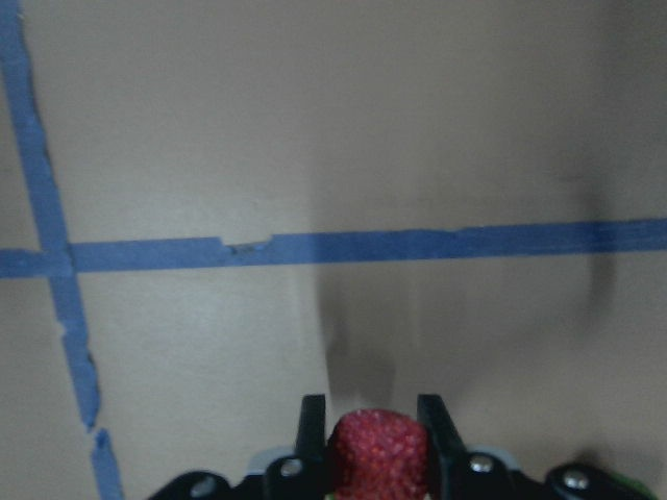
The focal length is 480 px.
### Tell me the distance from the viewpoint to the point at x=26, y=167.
approximately 14.9 cm

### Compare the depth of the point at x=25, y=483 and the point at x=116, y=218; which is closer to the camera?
the point at x=116, y=218

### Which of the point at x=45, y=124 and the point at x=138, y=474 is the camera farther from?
the point at x=138, y=474

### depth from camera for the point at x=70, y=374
approximately 16.9 cm

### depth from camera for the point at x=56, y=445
approximately 17.7 cm

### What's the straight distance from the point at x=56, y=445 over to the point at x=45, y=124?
approximately 11.5 cm

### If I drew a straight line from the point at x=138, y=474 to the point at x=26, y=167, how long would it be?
approximately 11.5 cm

